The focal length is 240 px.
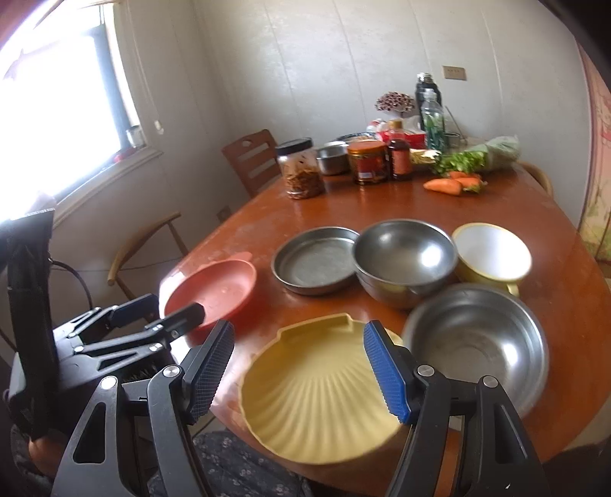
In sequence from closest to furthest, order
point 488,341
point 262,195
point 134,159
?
point 488,341 → point 262,195 → point 134,159

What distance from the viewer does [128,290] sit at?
75.7cm

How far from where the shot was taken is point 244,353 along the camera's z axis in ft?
0.84

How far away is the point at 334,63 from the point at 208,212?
113.9 centimetres

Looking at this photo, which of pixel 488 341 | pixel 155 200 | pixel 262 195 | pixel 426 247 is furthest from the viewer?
pixel 155 200

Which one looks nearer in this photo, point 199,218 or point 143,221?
point 143,221

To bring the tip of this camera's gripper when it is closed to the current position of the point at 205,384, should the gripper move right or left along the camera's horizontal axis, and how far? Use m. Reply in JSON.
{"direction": "left", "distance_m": 0.037}

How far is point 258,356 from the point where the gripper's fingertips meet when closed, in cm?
10.4

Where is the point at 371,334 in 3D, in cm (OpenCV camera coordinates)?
(3.3, 3.5, 10.4)

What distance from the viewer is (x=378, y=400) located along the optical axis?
6.66 inches

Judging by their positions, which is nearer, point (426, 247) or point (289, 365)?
point (289, 365)

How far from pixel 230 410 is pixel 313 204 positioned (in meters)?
0.45

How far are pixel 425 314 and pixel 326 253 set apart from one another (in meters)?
0.20

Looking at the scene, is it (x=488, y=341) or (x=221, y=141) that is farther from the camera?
(x=221, y=141)

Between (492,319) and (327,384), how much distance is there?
17.9cm

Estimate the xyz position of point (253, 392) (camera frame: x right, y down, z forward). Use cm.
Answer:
(-4.3, 12.0, 18.9)

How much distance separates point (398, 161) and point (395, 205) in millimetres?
147

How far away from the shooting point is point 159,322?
0.14 metres

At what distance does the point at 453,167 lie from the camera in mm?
453

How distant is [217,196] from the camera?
1.38 meters

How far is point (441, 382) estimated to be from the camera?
2.54 inches

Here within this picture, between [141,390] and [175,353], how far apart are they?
0.819 ft

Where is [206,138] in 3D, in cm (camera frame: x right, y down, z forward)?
(-57.6, -74.7, 122.1)

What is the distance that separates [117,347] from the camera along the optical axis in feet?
0.34

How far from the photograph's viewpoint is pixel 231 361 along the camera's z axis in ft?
0.82

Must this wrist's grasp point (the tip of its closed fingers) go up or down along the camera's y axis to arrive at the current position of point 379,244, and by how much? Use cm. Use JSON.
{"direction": "up", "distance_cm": 5.6}

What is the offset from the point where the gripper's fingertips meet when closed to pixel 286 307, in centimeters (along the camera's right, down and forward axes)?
(-1.9, 2.3, 16.8)
